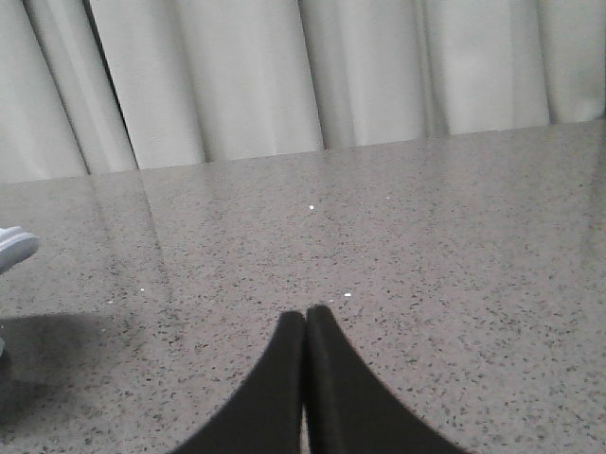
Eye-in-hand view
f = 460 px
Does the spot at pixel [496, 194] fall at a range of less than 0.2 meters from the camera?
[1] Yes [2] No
2
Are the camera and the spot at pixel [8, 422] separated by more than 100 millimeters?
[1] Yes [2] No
1
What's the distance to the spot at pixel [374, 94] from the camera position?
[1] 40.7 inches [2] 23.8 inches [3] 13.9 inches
2
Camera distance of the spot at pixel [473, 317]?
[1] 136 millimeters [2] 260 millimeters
2
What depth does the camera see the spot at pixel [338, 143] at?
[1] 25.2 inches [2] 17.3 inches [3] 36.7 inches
1
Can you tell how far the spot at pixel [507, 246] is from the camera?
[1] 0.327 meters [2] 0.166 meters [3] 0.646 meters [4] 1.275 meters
1
